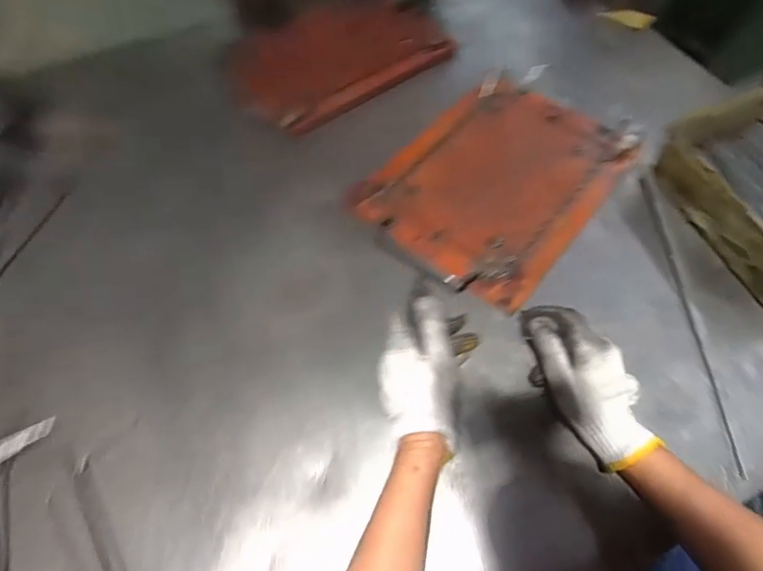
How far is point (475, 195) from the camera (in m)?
0.550
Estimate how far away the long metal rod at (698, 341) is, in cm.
49.1
